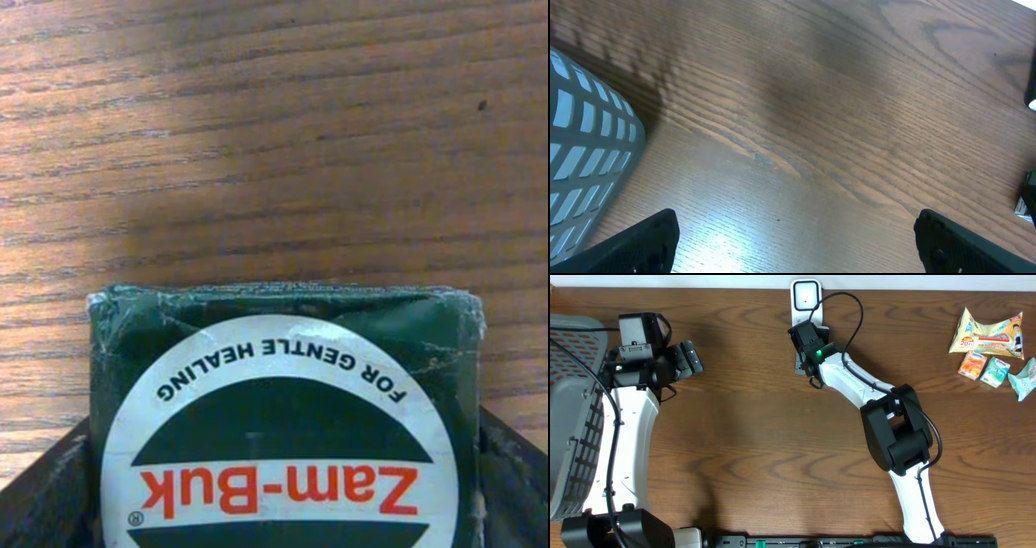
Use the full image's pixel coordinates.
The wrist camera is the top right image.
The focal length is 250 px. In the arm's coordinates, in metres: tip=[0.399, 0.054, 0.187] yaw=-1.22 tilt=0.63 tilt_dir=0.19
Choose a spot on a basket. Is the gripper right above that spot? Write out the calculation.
Basket: at (588, 151)
Spot straight below the gripper: (773, 192)
Offset right in the picture ≈ -0.139 m
Offset up in the picture ≈ 0.035 m
Picture right, in the arm's axes = (cos(yaw), sin(yaw)) = (cos(-1.22), sin(-1.22)) = (0.344, -0.939)
Picture up, in the arm's axes = (-sin(yaw), cos(yaw)) = (0.939, 0.344)
Move = offset right × picture right + offset up × picture up = -0.139 × (0.344, -0.939) + 0.035 × (0.939, 0.344) = (-0.015, 0.143) m
Goal = tip + move = (0.399, 0.054) + (-0.015, 0.143) = (0.384, 0.197) m
Distance to move = √((-0.015)² + 0.143²) = 0.144 m
Lined up (within 0.02 m)? 0.144 ≥ 0.02, so no
